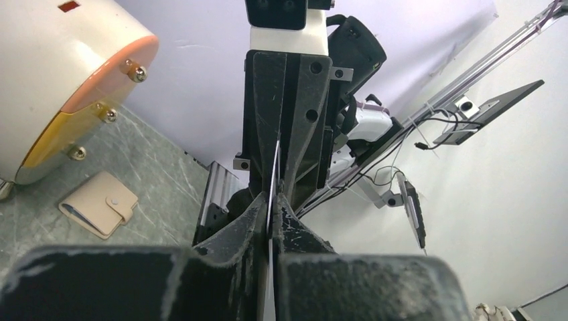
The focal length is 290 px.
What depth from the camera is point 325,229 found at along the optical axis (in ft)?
3.867

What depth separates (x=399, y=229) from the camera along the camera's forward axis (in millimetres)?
1208

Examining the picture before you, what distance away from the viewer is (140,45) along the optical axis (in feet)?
1.055

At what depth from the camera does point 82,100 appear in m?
0.280

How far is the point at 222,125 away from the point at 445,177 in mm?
873

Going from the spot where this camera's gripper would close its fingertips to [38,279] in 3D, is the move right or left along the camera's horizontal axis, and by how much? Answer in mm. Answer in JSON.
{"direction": "left", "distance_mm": 21}

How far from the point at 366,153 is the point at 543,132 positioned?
2.688ft

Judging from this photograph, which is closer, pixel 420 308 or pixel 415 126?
pixel 420 308

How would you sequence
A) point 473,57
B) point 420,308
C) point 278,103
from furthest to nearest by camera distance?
point 473,57 > point 278,103 > point 420,308

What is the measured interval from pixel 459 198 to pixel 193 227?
3.560ft

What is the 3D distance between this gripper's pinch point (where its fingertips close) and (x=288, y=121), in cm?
6.1

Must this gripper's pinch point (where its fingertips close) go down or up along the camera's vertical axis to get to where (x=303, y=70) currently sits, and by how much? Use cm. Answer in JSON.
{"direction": "up", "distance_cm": 7.8}

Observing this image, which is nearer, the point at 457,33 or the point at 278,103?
the point at 278,103

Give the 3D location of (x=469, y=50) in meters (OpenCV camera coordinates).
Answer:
(0.527, -0.318, 0.811)

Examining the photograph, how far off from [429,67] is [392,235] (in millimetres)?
718

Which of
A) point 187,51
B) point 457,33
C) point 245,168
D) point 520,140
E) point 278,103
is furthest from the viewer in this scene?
point 520,140

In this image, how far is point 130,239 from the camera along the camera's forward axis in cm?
44.6

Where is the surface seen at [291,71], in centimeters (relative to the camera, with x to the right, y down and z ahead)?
(0.5, -6.1, 19.5)

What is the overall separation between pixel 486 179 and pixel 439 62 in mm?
617

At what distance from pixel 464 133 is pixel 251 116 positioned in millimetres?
638

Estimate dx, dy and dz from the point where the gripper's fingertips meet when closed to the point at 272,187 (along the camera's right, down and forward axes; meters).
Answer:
(0.000, -0.004, 0.010)

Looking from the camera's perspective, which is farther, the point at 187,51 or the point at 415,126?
the point at 415,126

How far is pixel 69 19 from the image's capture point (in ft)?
0.887

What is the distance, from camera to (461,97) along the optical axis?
772 mm

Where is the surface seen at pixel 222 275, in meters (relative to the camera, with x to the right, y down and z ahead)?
(-0.009, 0.017, 0.044)

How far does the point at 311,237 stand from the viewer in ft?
0.287

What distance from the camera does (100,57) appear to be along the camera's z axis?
0.277 metres
